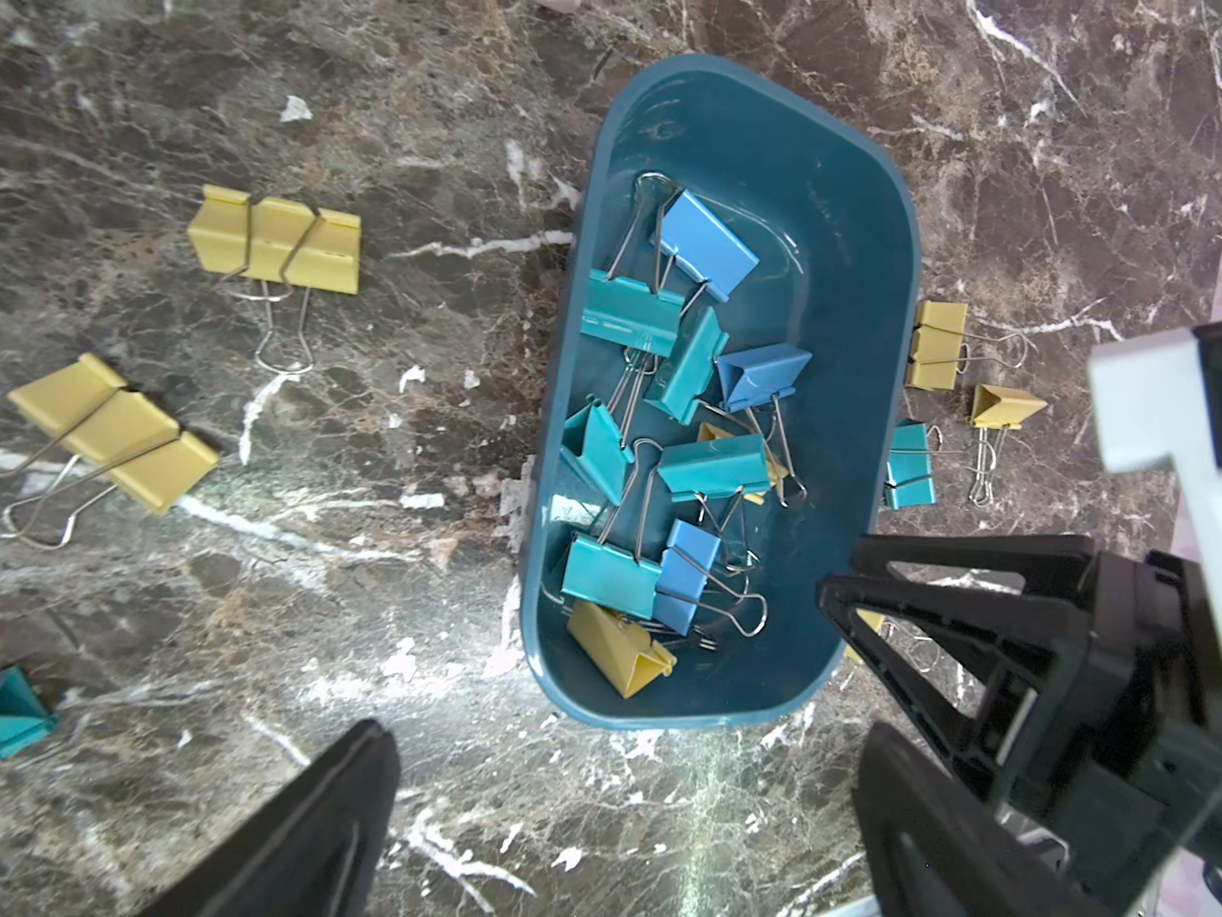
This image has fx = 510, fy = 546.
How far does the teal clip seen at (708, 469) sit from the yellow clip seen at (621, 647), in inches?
3.5
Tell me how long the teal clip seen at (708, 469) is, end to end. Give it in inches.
2.0
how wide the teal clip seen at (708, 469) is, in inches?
1.0
